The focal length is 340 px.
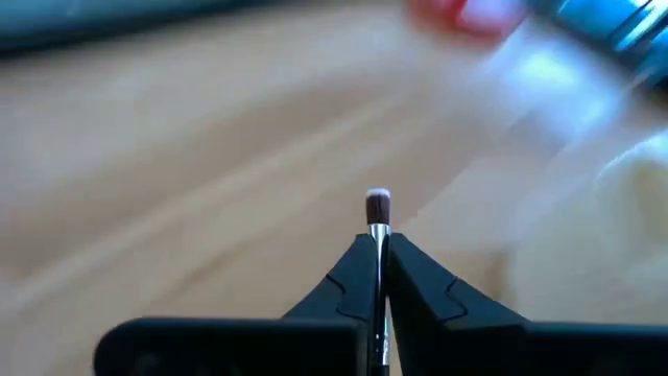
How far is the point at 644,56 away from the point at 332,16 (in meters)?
0.47

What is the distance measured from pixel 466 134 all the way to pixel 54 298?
0.974 ft

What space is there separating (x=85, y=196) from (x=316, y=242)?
127mm

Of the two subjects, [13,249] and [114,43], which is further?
[114,43]

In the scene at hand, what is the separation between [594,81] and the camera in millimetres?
430

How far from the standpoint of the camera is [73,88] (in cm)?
21.6

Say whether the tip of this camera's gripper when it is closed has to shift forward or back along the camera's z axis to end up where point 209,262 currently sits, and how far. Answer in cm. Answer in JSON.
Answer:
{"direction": "forward", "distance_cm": 6.6}

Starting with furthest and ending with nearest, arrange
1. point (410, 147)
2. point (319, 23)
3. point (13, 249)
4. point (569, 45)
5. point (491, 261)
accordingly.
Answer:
point (569, 45), point (319, 23), point (410, 147), point (491, 261), point (13, 249)

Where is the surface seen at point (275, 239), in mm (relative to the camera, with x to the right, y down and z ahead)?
(-35, 28, 193)

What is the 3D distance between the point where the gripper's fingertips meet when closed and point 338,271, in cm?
3.4

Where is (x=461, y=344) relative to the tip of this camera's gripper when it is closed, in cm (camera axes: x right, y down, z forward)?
(0.6, 0.1, -6.5)

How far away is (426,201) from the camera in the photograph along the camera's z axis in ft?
0.79

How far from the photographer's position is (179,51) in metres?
0.26

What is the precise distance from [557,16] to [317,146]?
519 mm

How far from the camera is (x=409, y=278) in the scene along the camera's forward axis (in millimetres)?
72

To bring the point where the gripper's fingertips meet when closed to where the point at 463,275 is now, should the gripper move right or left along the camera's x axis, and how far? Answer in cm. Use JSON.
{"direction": "right", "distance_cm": 7.0}

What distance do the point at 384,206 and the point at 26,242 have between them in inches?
6.70

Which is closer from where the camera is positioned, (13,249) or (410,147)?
(13,249)

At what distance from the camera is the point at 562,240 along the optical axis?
0.23 m

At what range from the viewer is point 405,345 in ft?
0.22

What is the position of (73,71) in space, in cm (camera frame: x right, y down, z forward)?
(-17.6, -8.0, 22.3)

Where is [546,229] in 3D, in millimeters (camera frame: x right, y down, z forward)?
(153, 28, 246)

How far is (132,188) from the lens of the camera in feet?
0.62

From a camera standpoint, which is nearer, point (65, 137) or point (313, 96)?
point (65, 137)

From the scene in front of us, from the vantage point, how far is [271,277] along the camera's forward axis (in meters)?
0.18

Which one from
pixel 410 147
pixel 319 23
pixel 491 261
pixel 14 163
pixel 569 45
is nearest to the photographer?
pixel 14 163
